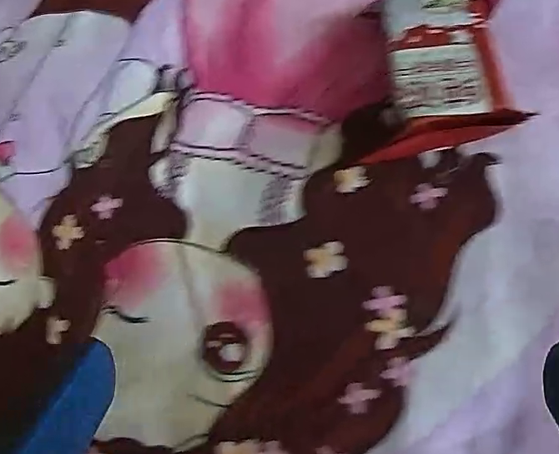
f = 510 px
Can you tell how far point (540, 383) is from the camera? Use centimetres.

15

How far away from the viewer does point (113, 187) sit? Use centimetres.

21

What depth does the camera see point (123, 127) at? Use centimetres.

21

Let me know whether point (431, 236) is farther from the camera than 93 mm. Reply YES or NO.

YES.

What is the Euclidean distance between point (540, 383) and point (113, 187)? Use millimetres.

179

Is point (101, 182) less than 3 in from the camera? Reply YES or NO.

NO.

